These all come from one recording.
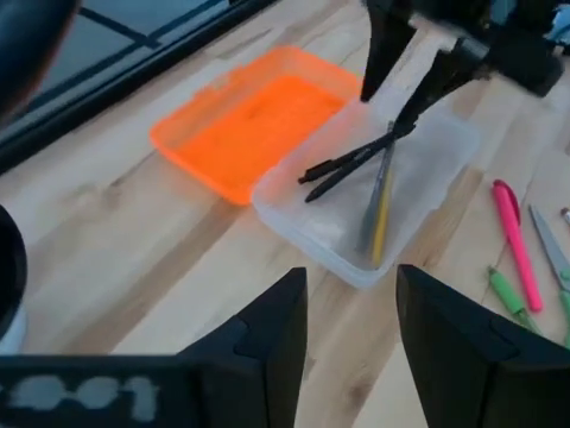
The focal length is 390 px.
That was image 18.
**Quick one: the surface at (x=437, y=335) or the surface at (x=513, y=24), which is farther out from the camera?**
surface at (x=513, y=24)

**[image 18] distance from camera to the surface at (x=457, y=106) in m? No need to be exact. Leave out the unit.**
0.45

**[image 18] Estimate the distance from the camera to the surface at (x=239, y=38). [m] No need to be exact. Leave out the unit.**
0.55

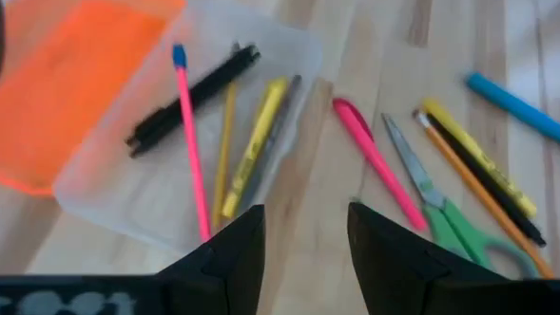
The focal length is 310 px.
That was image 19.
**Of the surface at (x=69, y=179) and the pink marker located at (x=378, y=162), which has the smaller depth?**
surface at (x=69, y=179)

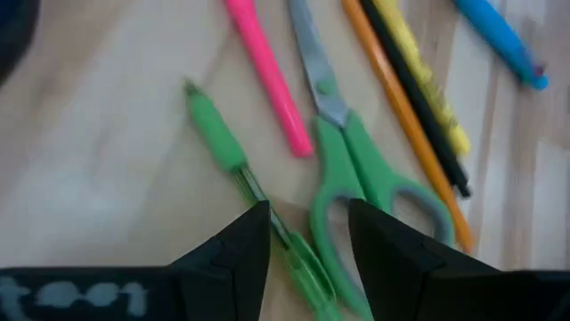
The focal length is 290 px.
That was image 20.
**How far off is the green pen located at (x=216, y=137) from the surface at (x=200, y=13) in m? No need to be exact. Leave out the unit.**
0.07

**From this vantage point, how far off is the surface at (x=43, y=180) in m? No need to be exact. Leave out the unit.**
0.11

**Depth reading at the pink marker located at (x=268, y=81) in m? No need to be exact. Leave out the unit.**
0.14

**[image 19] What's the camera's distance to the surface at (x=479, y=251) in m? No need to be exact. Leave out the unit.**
0.24

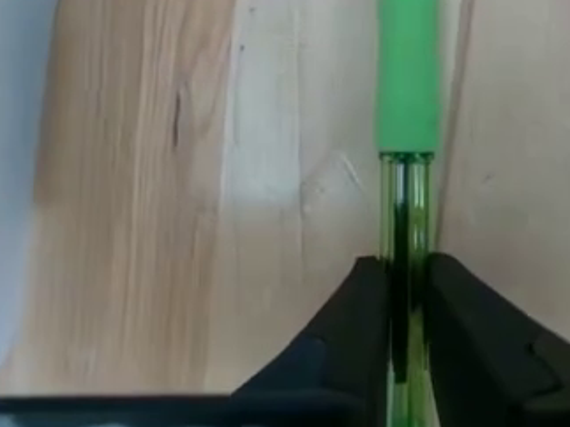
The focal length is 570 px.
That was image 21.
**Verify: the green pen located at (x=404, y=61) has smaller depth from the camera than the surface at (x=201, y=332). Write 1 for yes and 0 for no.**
1

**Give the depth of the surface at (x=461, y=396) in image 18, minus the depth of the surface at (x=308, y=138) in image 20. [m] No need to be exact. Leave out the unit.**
-0.07

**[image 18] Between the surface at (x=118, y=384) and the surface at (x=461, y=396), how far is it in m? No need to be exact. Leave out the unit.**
0.06

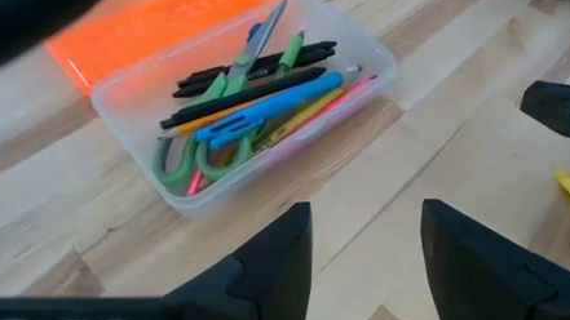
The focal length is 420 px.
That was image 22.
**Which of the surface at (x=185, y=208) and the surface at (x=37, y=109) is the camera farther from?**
surface at (x=37, y=109)

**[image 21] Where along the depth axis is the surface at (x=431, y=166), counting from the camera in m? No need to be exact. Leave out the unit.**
0.09

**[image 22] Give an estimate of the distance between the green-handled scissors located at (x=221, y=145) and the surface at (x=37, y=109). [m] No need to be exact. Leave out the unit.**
0.18

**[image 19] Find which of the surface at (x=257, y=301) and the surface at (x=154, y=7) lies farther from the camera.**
surface at (x=154, y=7)

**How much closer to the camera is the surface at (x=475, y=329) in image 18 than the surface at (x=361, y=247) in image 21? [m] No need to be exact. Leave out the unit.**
0.03

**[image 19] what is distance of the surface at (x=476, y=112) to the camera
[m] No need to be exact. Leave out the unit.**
0.31

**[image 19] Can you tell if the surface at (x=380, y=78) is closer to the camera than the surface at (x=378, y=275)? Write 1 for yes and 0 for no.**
0

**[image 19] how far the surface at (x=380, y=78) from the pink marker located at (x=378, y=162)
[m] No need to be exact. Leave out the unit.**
0.10

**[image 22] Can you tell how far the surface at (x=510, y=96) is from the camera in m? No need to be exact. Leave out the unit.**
0.37

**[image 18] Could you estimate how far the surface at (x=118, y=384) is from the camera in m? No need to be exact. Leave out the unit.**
0.04

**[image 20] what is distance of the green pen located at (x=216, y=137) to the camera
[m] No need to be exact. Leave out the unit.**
0.12

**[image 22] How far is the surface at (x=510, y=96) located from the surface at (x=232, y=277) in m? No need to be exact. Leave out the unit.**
0.38

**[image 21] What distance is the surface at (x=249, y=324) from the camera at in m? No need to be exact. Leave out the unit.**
0.11

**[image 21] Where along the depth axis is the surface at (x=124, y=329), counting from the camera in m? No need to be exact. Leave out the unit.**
0.11

